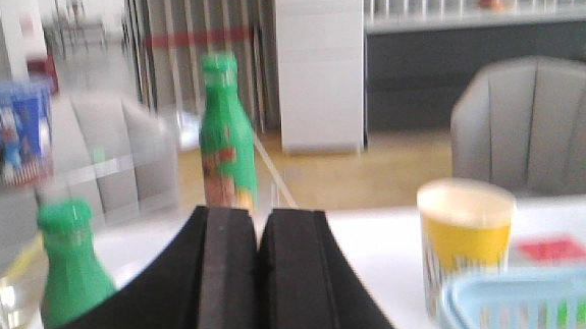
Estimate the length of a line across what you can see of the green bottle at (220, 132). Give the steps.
True size: about 6.2 cm
Edges: (200, 134), (252, 130)
Size in the image = sqrt((252 - 200)^2 + (134 - 130)^2) = 52 px
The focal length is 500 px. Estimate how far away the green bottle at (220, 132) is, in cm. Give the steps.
Distance = focal length * true size / size in the image = 500 * 6.2 / 52 = 59.6 cm
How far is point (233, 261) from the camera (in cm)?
9.3
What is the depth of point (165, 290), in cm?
8.0
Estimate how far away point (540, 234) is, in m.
0.892
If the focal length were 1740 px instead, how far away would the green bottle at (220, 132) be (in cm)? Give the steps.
Distance = focal length * true size / size in the image = 1740 * 6.2 / 52 = 207.5 cm
